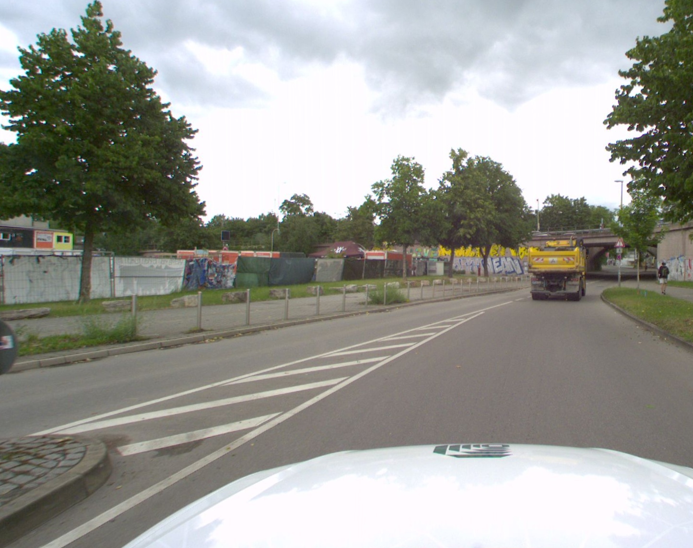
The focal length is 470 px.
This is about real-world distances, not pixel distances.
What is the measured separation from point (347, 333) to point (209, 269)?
17.3 meters

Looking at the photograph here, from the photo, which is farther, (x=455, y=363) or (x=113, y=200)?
(x=113, y=200)

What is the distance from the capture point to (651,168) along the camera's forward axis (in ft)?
34.3

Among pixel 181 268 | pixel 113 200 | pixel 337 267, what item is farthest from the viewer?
pixel 337 267

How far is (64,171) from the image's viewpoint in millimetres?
16914

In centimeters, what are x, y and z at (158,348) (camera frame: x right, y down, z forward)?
(-343, 143, 1031)

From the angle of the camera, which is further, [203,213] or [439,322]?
[203,213]

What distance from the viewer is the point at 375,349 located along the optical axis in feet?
30.3

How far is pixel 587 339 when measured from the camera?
30.4 ft

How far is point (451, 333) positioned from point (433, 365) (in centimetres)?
390

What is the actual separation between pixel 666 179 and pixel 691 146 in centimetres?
124

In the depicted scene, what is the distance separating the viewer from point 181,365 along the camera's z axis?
331 inches

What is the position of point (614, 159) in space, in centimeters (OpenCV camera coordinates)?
(687, -292, 1067)

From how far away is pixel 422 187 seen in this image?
1412 inches

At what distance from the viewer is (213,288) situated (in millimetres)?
27796

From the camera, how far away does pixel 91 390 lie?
6811mm

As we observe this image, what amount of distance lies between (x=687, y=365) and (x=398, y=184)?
102 feet

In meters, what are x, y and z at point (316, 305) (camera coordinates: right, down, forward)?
(-0.95, 1.24, 19.42)

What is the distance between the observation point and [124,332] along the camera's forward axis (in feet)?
34.1

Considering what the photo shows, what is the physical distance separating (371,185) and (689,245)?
29.1 meters

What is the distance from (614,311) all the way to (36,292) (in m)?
21.9

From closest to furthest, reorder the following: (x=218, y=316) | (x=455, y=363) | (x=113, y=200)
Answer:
(x=455, y=363)
(x=218, y=316)
(x=113, y=200)

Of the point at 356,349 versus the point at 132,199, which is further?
the point at 132,199
